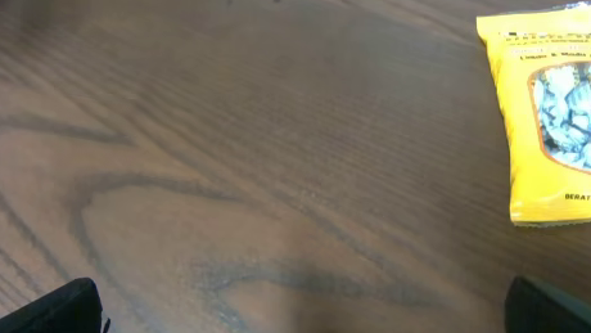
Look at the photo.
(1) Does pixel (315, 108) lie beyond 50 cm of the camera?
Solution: nope
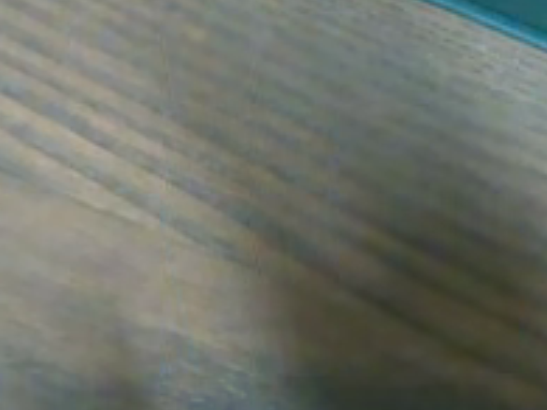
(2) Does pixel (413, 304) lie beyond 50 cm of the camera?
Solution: nope
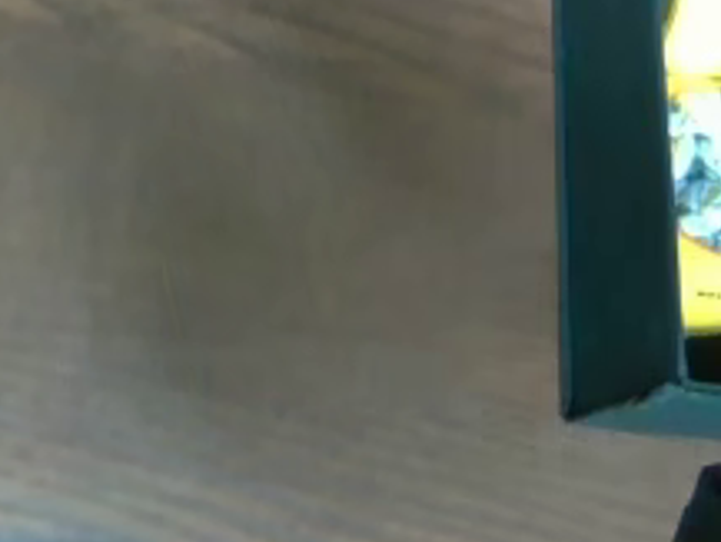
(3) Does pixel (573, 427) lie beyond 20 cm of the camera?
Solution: yep
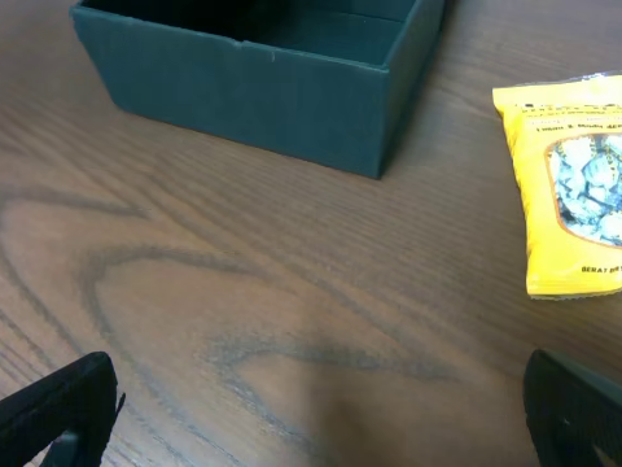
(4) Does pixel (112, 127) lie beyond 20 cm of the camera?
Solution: yep
